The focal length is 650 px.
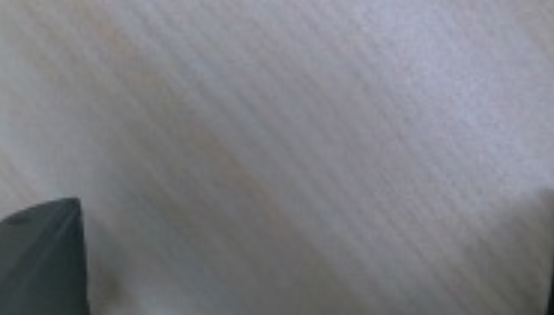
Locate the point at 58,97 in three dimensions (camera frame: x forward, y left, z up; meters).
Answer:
(0.106, 0.036, 0.010)

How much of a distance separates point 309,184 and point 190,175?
2.0 centimetres

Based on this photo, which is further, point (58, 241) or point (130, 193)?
point (130, 193)

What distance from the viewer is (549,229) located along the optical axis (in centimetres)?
10.5

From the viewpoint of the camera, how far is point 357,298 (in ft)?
0.35

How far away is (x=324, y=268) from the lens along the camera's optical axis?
106 mm

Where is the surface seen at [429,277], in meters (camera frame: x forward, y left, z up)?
(0.106, -0.025, -0.020)

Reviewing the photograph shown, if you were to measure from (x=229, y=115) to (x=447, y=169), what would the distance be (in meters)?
0.04

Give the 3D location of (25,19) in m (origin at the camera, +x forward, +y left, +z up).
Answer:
(0.106, 0.041, 0.022)

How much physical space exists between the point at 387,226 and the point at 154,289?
0.131ft

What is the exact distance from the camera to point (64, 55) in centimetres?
10.6

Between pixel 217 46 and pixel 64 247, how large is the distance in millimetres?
41

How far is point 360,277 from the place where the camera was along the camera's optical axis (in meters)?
0.11

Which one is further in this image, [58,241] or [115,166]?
[115,166]

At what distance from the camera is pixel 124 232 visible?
0.350 feet

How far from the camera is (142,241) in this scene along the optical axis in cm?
10.7

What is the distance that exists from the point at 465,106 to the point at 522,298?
0.107ft

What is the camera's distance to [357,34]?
0.343ft

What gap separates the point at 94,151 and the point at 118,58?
1.6 centimetres

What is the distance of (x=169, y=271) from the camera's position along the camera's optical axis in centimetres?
10.7

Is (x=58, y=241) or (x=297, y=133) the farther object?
(x=297, y=133)
